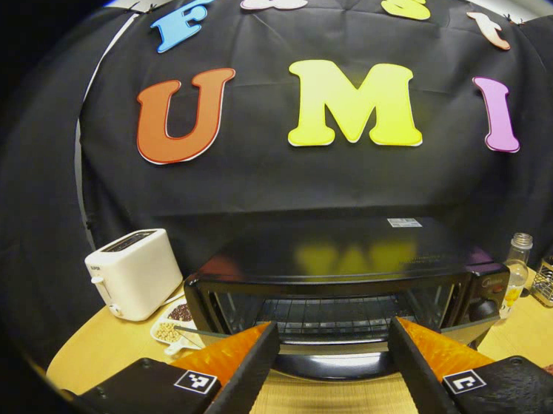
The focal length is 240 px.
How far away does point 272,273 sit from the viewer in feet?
0.628

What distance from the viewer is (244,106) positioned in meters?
0.514

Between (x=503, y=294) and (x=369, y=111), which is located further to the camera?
(x=369, y=111)

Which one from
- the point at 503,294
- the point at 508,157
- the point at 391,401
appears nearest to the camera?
the point at 503,294

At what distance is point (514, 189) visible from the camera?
0.406 meters

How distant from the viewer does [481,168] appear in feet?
1.398

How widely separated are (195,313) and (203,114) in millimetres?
497

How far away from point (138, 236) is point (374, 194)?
21.66 inches

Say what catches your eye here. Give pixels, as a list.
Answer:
- glass door [340,364]

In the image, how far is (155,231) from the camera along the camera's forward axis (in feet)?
1.658

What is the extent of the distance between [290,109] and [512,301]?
60.3 cm

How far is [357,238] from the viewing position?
0.845 feet

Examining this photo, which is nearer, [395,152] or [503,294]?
[503,294]

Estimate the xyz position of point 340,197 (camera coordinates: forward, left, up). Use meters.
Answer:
(0.498, -0.137, 0.026)

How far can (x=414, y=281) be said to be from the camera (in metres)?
0.149

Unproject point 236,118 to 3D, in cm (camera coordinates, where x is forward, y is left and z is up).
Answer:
(51.8, 10.4, 23.3)

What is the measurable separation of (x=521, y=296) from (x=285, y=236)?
18.85 inches

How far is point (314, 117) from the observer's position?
0.492 m
